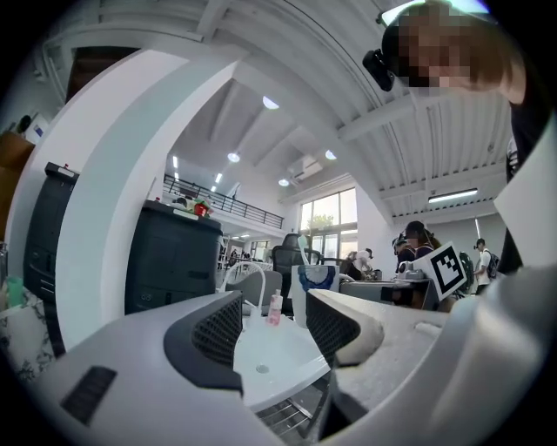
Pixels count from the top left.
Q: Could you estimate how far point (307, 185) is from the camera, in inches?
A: Point (307, 185) sits about 255.2 in away.
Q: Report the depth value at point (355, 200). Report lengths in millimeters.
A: It's 5047 mm away.
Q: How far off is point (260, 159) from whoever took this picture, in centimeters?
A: Estimated at 622.5 cm.
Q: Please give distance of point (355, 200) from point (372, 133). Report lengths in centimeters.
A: About 410.6 cm apart.
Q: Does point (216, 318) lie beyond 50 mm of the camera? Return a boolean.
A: true
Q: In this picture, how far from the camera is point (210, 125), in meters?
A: Roughly 4.448 m.
